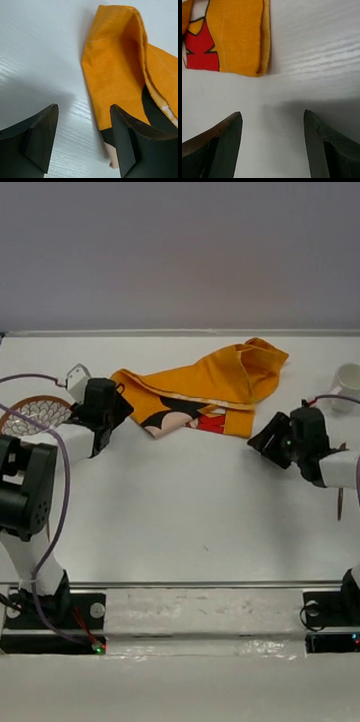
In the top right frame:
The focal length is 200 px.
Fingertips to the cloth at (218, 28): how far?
4.0 in from the fingertips.
